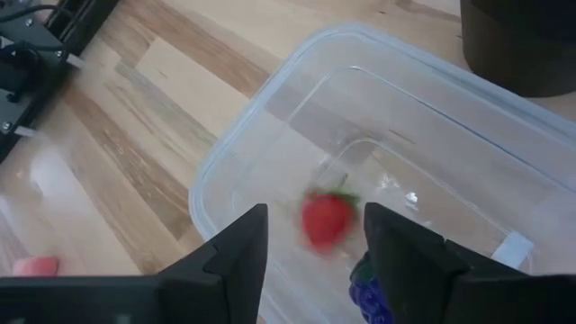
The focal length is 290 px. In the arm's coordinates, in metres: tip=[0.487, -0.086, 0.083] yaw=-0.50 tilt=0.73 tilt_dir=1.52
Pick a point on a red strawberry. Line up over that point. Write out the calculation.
Red strawberry: pixel (325, 229)
Where the gripper would land: (356, 229)
Offset right in the image ~ -0.021 m
Offset up in the image ~ 0.000 m
Image right, in the arm's axes = (cos(yaw), sin(yaw)) = (cos(-0.50), sin(-0.50)) = (0.878, -0.479)
Image up, in the arm's axes = (-sin(yaw), cos(yaw)) = (0.479, 0.878)
Move = offset right * image right + offset up * image up = -0.021 * (0.878, -0.479) + 0.000 * (0.479, 0.878) = (-0.018, 0.010) m
New position = tip + move = (0.487, -0.086) + (-0.018, 0.010) = (0.469, -0.076) m
Length of the move = sqrt((-0.018)**2 + 0.010**2) = 0.021 m
Lined up already (within 0.02 m)? 0.021 >= 0.02, so no
